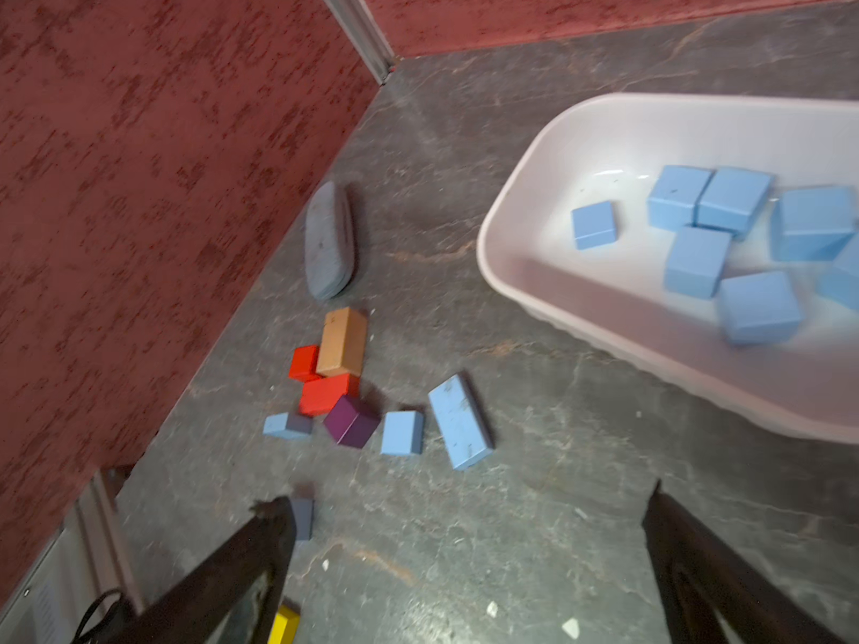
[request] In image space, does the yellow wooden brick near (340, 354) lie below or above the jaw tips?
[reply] above
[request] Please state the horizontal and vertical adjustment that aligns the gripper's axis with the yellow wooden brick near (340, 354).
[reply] 5 inches to the left, then 4 inches down
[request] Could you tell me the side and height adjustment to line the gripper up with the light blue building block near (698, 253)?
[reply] 6 inches to the right, 1 inch up
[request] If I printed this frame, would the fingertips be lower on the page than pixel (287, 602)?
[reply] no
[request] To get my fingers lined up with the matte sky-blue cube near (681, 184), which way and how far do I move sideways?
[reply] 6 inches to the right
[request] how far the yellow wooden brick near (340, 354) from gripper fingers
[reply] 10 inches
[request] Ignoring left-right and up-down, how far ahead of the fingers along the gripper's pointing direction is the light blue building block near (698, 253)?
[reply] 6 inches
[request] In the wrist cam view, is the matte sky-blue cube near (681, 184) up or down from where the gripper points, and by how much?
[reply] 2 inches up
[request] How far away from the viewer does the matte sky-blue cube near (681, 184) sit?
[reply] 10 inches
